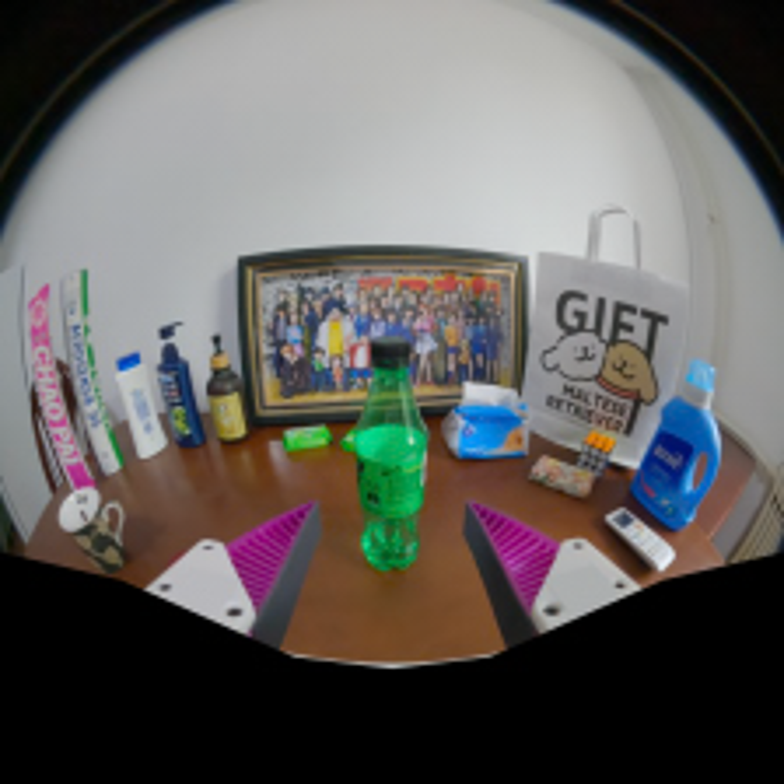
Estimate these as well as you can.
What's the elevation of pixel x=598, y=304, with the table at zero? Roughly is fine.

around 28 centimetres

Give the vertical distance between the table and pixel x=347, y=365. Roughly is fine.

around 12 centimetres

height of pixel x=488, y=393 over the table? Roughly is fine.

around 11 centimetres

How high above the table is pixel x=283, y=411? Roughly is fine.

around 3 centimetres

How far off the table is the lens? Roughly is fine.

around 29 centimetres

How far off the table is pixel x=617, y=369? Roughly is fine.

around 17 centimetres

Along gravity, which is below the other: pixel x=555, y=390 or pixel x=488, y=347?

pixel x=555, y=390

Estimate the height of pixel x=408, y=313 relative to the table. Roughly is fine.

around 21 centimetres

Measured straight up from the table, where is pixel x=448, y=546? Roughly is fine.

around 0 centimetres

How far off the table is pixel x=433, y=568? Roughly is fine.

around 0 centimetres

